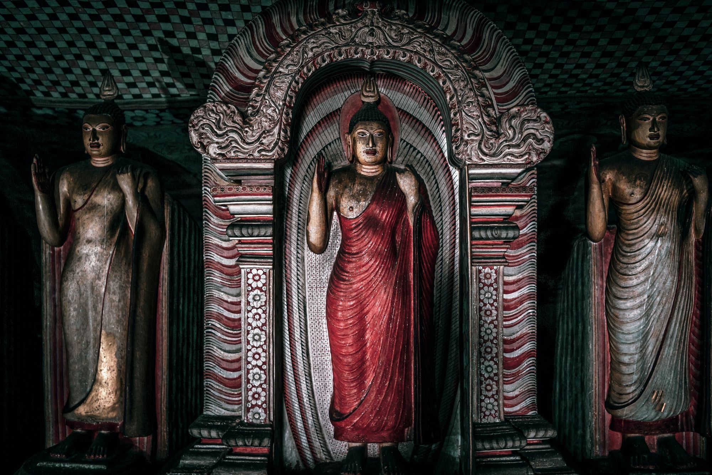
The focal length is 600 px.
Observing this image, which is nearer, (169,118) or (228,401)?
(228,401)

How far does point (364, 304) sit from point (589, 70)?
2.96 m

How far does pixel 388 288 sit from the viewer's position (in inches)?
150

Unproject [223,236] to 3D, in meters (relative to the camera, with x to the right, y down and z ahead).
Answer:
(-0.85, 0.00, 3.83)

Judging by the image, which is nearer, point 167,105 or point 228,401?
point 228,401

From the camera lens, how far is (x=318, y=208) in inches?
152

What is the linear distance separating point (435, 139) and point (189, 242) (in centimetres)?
191

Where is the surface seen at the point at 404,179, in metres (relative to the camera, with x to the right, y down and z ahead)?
(0.33, -0.39, 3.99)

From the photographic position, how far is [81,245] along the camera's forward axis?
159 inches

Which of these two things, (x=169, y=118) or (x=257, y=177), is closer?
(x=257, y=177)

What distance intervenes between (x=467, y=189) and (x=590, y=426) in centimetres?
183

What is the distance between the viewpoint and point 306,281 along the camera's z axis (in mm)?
4160

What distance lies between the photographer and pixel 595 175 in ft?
12.8

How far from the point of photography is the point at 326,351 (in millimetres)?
4117

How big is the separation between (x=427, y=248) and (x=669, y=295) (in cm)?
162

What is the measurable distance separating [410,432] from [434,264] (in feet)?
3.58

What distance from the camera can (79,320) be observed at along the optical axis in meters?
3.99

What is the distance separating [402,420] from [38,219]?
2772mm

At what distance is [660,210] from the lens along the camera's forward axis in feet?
12.9

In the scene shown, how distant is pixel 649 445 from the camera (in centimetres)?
396

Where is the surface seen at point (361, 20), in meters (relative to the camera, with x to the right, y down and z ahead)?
(0.04, -1.40, 3.83)
